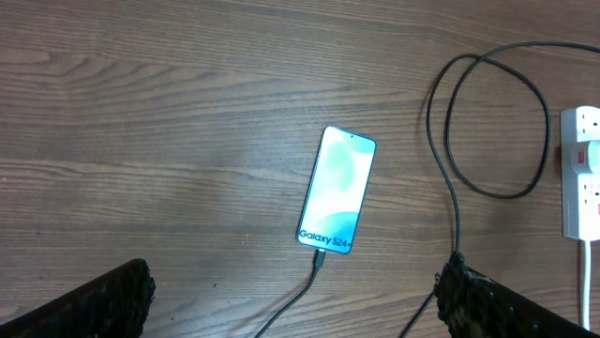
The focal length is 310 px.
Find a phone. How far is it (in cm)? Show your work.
Location: (347, 150)
Edges: (322, 248), (351, 132)
Size in the image = √((351 − 322)² + (248 − 132)²) = 120 px
Physical size ≈ 15.7 cm
Distance from the camera = focal length × physical size / size in the image = 310 × 15.7 / 120 = 40.6 cm
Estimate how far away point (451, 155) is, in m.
0.447
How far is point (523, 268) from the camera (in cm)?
46.8
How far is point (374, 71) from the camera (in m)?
0.426
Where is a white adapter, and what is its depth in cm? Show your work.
Location: (579, 118)
Edges: (580, 107), (580, 238)
Size in the image = 238 − 107 = 131 px
Physical size ≈ 20.3 cm
Distance from the camera = focal length × physical size / size in the image = 310 × 20.3 / 131 = 48.0 cm
